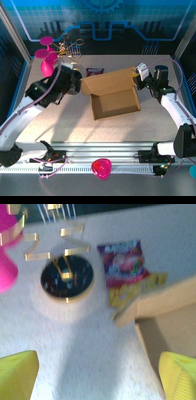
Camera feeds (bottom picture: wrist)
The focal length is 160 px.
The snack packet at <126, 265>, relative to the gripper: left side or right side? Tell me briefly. Right, as far as I can tell.
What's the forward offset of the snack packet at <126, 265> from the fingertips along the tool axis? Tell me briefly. Something like 37 cm.
